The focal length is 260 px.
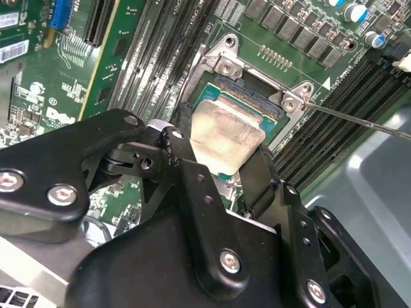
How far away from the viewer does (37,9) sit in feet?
0.371

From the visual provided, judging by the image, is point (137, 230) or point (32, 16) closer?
point (137, 230)

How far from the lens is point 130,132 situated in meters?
0.099

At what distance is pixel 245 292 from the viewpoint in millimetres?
64

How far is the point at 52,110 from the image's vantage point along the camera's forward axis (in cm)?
17.0

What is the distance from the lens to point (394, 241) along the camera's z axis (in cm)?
13.8

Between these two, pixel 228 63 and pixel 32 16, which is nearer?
pixel 32 16

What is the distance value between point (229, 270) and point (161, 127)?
3.11 inches

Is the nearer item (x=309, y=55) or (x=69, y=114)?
(x=309, y=55)

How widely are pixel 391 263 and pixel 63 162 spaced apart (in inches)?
6.43

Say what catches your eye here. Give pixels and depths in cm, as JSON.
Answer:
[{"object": "thin locking lever", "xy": [362, 123], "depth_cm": 11.7}, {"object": "cpu", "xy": [227, 124], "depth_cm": 13.9}]

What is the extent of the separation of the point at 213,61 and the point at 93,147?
3.69 inches

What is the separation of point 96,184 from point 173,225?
39mm

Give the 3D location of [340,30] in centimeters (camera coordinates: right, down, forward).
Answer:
(7.5, -6.7, 13.8)

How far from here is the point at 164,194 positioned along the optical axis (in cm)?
9.4

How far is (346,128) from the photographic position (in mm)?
172

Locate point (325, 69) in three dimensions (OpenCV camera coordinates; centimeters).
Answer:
(7.3, -5.0, 15.1)

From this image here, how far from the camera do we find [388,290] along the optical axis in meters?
0.085
